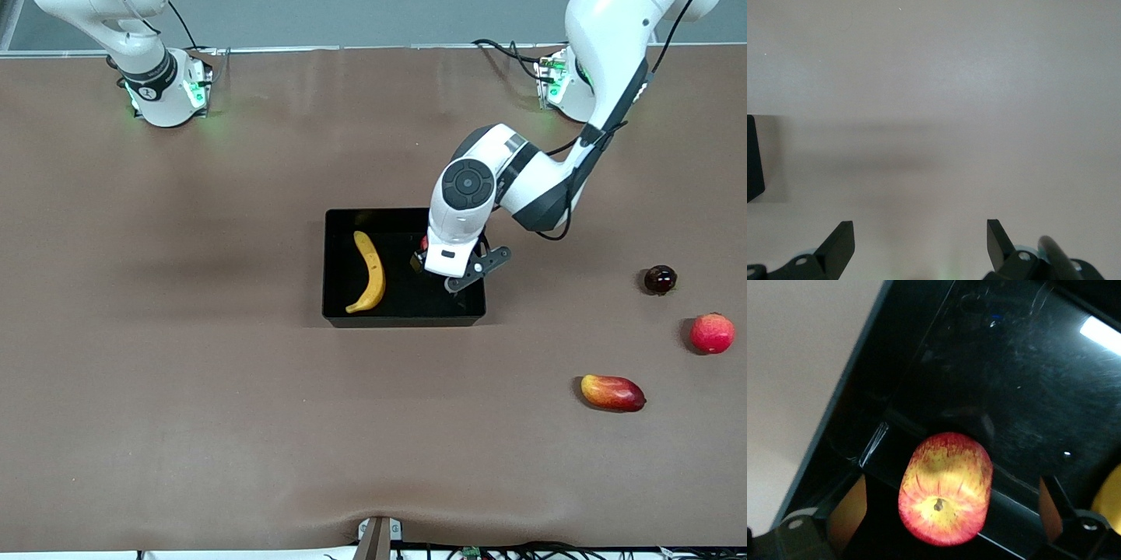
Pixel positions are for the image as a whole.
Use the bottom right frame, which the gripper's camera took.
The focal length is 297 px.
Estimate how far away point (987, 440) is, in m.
0.252
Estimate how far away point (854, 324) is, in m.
0.242
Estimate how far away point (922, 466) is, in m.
0.202
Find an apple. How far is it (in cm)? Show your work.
Pixel: (946, 488)
Edges: (934, 545), (957, 434)
Apparent size = √((957 − 934)² + (545 − 434)²) = 113 px
Actual size ≈ 7.8 cm
Distance from the camera = focal length × actual size ÷ apparent size = 297 × 7.8 ÷ 113 = 20.5 cm
